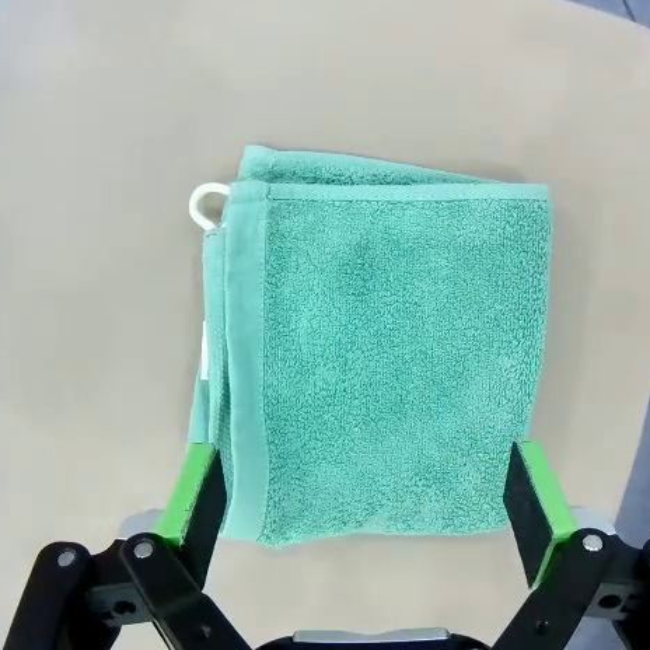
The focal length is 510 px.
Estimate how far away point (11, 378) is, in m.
0.287
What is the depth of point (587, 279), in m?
0.265
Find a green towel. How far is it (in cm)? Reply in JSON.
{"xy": [378, 289], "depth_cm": 24.9}
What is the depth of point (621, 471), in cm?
27.3
